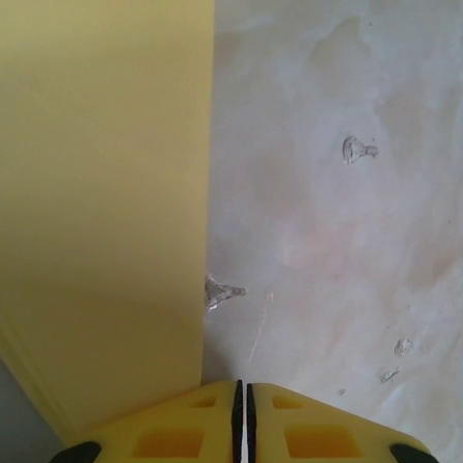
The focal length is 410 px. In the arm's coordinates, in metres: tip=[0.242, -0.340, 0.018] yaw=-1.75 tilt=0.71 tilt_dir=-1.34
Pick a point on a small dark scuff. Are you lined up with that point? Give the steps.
Small dark scuff: at (217, 293)
Going straight down, the gripper lands at: (235, 395)
Gap right in the picture ≈ -0.005 m
Gap up in the picture ≈ 0.027 m
Picture right, in the arm's axes = (cos(yaw), sin(yaw)) = (cos(-1.75), sin(-1.75)) = (-0.178, -0.984)
Picture up, in the arm's axes = (-sin(yaw), cos(yaw)) = (0.984, -0.178)
Move = gap right × picture right + gap up × picture up = -0.005 × (-0.178, -0.984) + 0.027 × (0.984, -0.178) = (0.027, 0.000) m
New position = tip + move = (0.242, -0.340) + (0.027, 0.000) = (0.269, -0.340) m
Distance to move = √(0.027² + 0.000²) = 0.027 m
Lined up (within 0.02 m)? 0.027 ≥ 0.02, so no
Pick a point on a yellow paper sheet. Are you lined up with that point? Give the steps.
Yellow paper sheet: at (62, 111)
Going straight down, the gripper lands at: (235, 395)
Gap right in the picture ≈ -0.034 m
Gap up in the picture ≈ 0.061 m
Picture right, in the arm's axes = (cos(yaw), sin(yaw)) = (cos(-1.75), sin(-1.75)) = (-0.178, -0.984)
Picture up, in the arm's axes = (-sin(yaw), cos(yaw)) = (0.984, -0.178)
Move = gap right × picture right + gap up × picture up = -0.034 × (-0.178, -0.984) + 0.061 × (0.984, -0.178) = (0.066, 0.023) m
New position = tip + move = (0.242, -0.340) + (0.066, 0.023) = (0.308, -0.317) m
Distance to move = √(0.066² + 0.023²) = 0.070 m
Lined up (within 0.02 m)? 0.070 ≥ 0.02, so no
